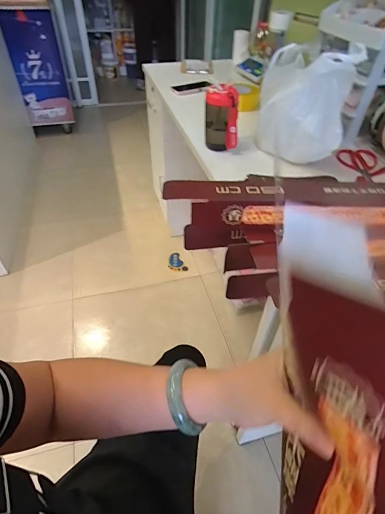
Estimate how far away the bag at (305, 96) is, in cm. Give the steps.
Edges: (297, 44), (297, 164)
Physical size: about 28.6 cm
Apparent size = 164 - 44 = 120 px
Focal length: about 310 px
Distance from the camera = focal length * physical size / apparent size = 310 * 28.6 / 120 = 73.9 cm
